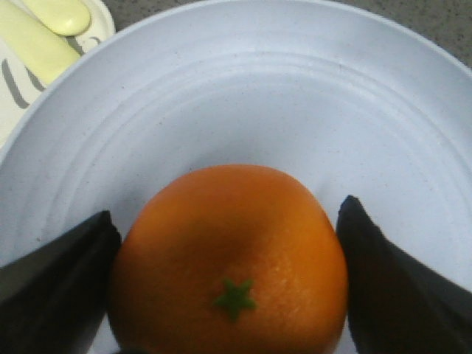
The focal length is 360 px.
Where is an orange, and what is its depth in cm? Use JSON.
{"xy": [230, 265], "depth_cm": 8.6}
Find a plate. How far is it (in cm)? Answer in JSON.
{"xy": [320, 91], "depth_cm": 17.6}
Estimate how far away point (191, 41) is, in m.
0.166
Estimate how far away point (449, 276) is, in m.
0.154
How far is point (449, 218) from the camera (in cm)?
16.0
